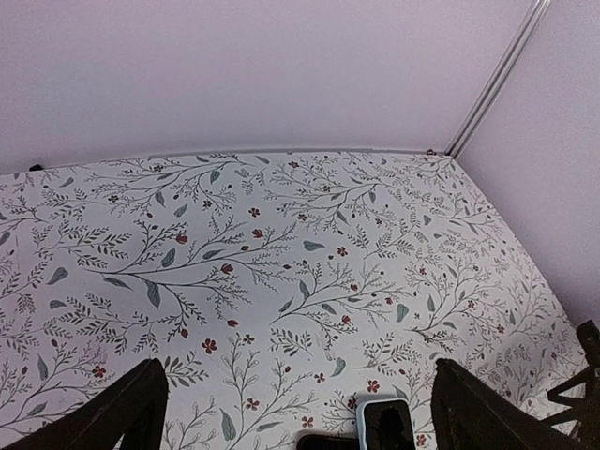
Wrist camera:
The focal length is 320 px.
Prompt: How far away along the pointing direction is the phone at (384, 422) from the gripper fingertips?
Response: 10.9 cm

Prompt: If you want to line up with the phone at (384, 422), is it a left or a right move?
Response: Right

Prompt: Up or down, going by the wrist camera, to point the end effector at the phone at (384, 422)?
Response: Down

